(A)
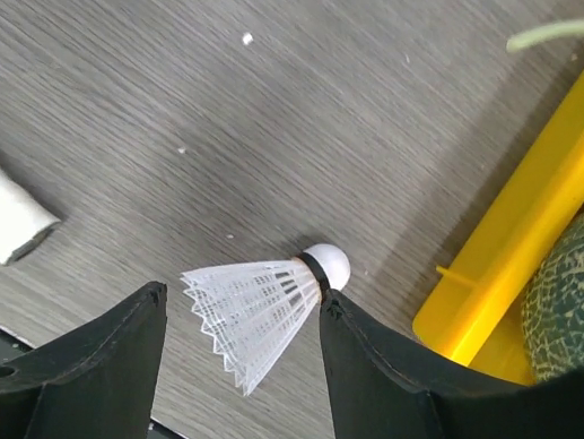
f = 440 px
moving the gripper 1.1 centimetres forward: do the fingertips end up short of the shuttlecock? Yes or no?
yes
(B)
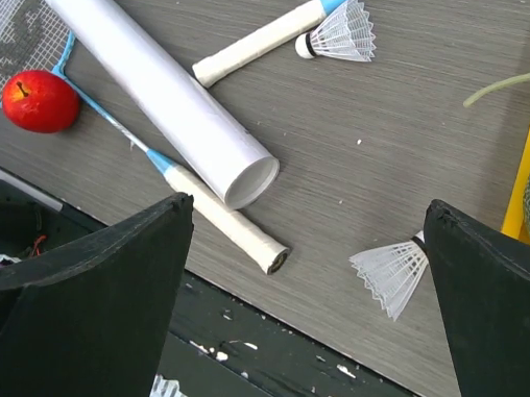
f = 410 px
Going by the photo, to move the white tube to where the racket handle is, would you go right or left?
right
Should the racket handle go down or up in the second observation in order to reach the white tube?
down
